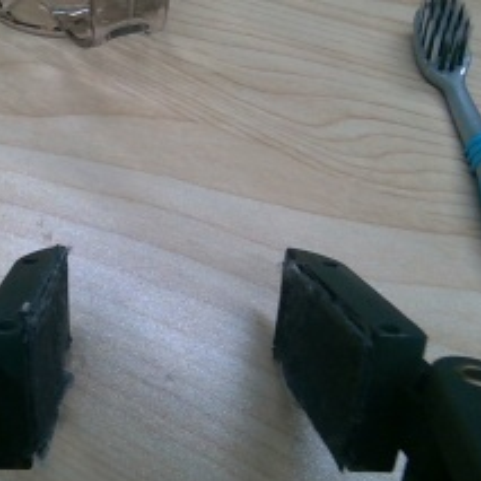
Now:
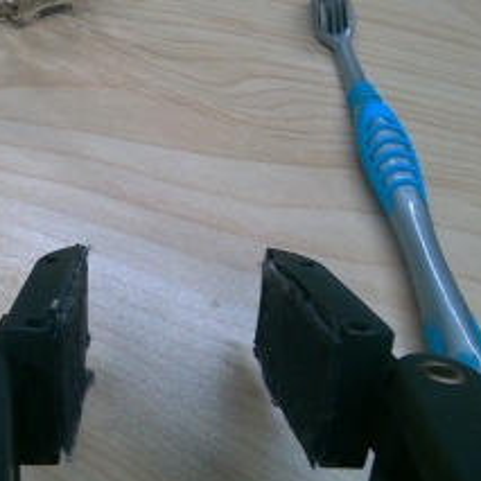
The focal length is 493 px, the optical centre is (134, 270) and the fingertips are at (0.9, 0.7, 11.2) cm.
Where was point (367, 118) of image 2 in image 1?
out of view
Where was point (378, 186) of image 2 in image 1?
out of view
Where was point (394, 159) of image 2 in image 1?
out of view
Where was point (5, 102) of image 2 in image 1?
[65, 133]
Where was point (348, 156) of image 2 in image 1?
[473, 223]
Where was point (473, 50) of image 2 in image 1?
out of view
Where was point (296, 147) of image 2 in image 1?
[409, 208]
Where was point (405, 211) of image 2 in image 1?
out of view
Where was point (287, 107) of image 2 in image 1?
[394, 156]
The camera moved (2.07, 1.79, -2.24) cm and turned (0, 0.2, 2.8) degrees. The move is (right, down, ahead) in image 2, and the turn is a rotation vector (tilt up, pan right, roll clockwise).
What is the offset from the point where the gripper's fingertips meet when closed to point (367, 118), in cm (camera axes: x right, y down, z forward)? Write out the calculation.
Same point in image 1: out of view, so can't triangulate
Depth by eye ≈ 14.1 cm
Right of the camera = (x - centre x) * depth / focal length = (367 - 134) * 14.1 / 493 = 6.7 cm
Down from the camera = (y - centre y) * depth / focal length = (118 - 270) * 14.1 / 493 = -4.3 cm
From the fingertips = (right, down, depth) - fingertips = (6.7, -4.3, 14.1) - (0.9, 0.7, 11.2) = (5.8, -5.0, 2.9) cm
Would the fingertips close on that exact spot? no
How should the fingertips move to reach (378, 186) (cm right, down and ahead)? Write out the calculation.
Same point in image 1: out of view, so can't triangulate
Depth by eye ≈ 13.3 cm
Right of the camera = (x - centre x) * depth / focal length = (378 - 134) * 13.3 / 493 = 6.6 cm
Down from the camera = (y - centre y) * depth / focal length = (186 - 270) * 13.3 / 493 = -2.3 cm
From the fingertips = (right, down, depth) - fingertips = (6.6, -2.3, 13.3) - (0.9, 0.7, 11.2) = (5.7, -3.0, 2.1) cm
Would the fingertips close on that exact spot? no
